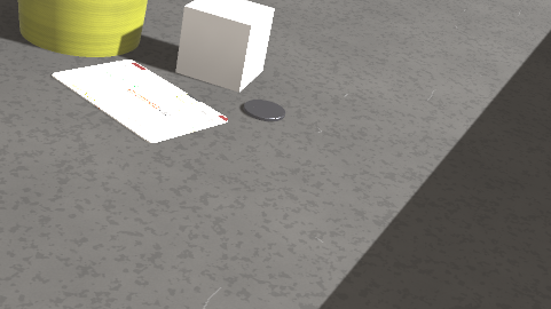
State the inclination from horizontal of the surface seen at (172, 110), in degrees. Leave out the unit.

0

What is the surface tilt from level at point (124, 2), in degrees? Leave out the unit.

87

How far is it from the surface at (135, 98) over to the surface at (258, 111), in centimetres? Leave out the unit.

6.6

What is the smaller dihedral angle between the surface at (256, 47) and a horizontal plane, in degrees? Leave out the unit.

90

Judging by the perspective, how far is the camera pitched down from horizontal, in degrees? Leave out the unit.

28

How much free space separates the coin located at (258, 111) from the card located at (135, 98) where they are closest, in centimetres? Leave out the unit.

1.4

